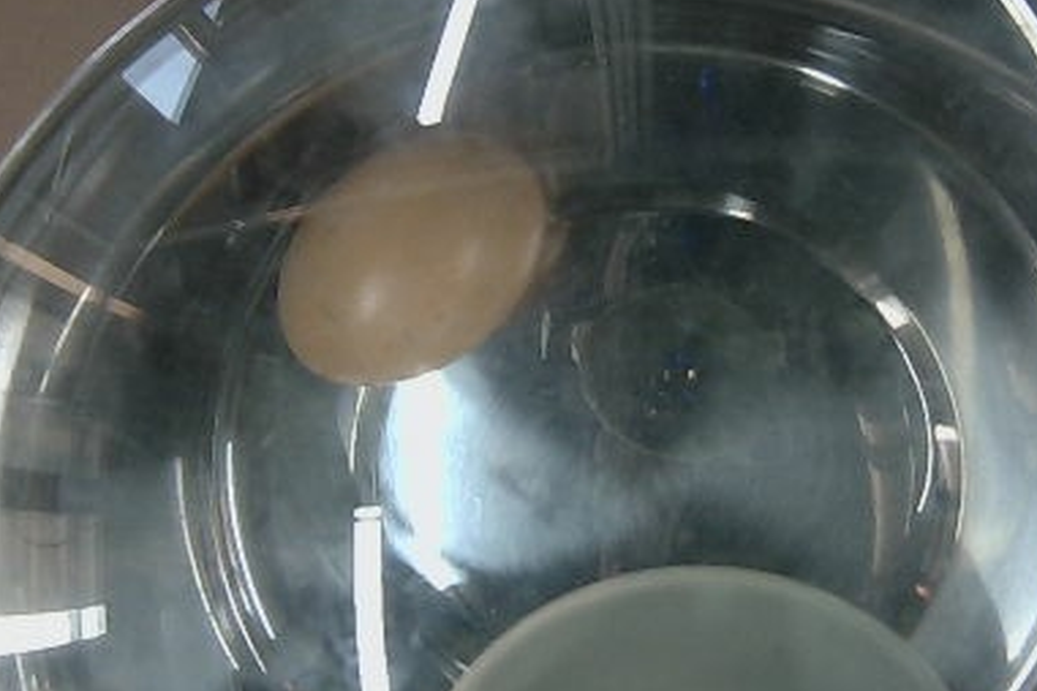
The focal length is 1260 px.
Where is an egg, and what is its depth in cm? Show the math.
Location: (409, 262)
Opposite edges: (298, 354), (526, 165)
Apparent span = √((526 - 298)² + (354 - 165)²) = 296 px
Real span ≈ 5.2 cm
Distance = focal length · real span / apparent span = 1260 · 5.2 / 296 = 22.1 cm
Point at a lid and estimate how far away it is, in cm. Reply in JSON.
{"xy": [839, 208], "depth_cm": 23.8}
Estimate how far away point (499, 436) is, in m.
0.264
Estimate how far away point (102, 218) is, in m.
0.180
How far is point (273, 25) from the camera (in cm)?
17.9
